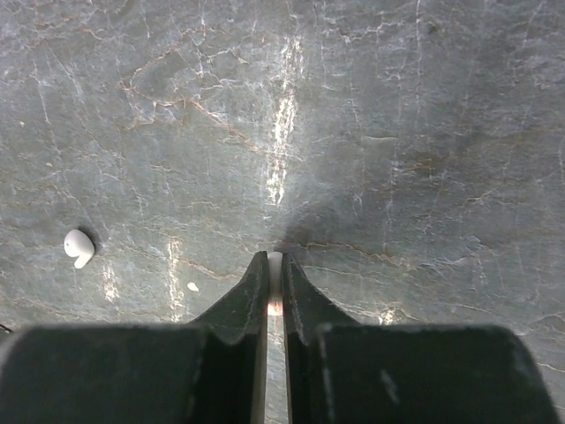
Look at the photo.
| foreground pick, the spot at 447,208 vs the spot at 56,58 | the spot at 447,208 |
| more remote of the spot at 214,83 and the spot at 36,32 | the spot at 36,32 |
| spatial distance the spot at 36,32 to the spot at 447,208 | 202 millimeters |
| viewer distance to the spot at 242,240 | 170 millimeters |
